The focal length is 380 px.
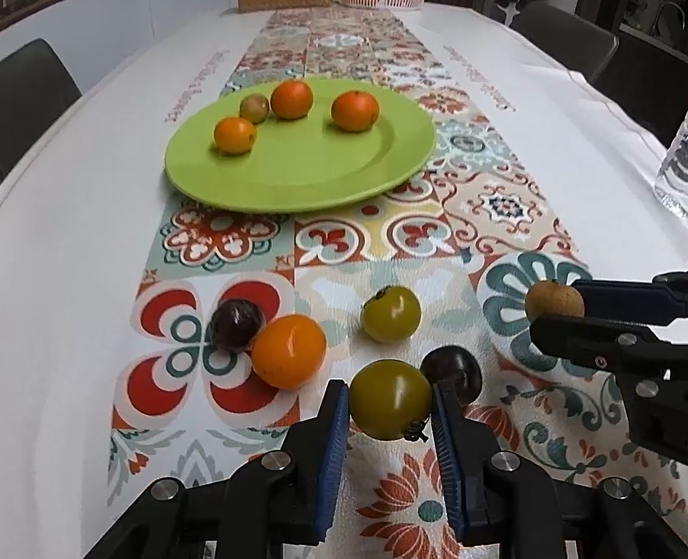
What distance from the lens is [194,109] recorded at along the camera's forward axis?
0.37 m

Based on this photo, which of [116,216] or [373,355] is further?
[116,216]

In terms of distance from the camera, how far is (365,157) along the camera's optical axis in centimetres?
27.7

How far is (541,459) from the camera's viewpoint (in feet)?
0.46

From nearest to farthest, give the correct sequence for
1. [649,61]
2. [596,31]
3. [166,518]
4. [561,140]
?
[166,518]
[561,140]
[596,31]
[649,61]

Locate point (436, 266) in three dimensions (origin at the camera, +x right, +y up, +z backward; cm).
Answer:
(5.4, 0.8, -21.4)

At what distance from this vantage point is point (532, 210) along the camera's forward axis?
0.25 metres

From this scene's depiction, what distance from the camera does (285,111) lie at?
30.9cm

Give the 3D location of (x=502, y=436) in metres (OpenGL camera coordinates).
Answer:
(0.071, -0.071, -0.149)

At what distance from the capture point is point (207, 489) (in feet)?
0.24

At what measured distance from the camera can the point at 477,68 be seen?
0.47 metres

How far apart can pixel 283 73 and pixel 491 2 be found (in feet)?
6.78

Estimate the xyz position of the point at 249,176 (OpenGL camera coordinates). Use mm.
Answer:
(-71, 76, -264)

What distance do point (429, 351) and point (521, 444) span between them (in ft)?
0.20

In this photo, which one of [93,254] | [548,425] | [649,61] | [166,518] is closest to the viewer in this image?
[166,518]

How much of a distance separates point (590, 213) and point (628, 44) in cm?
209.4

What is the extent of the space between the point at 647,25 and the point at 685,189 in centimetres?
275.8

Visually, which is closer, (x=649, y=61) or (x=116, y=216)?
(x=116, y=216)

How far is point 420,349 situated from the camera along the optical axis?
17.9 cm

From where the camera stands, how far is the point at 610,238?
23.5 cm

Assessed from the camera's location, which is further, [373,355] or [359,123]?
[359,123]

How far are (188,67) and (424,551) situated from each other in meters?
0.63

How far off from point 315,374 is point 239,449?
0.05m
